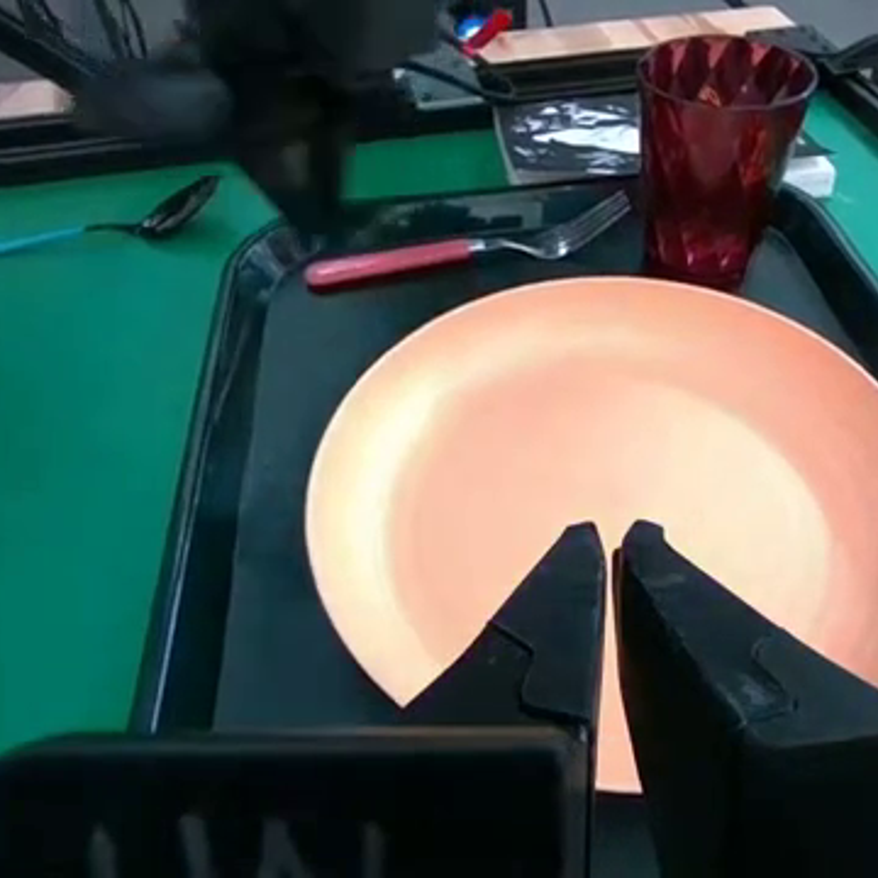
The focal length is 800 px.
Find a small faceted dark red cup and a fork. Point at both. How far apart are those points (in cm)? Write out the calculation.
Small faceted dark red cup: pixel (728, 84), depth ≈ 42.2 cm
Fork: pixel (547, 245), depth ≈ 46.0 cm
Gap across the image ≈ 12.3 cm
Depth gap = 46.0 - 42.2 = 3.8 cm
Straight-line distance = sqrt(gap across the image^2 + depth gap^2) = sqrt(12.3^2 + 3.8^2) = 12.9 cm
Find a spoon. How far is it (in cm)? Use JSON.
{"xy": [186, 203], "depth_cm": 49.5}
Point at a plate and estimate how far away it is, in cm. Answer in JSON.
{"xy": [608, 401], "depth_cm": 36.7}
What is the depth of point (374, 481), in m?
0.32
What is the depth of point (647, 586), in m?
0.08
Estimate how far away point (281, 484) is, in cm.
34.9
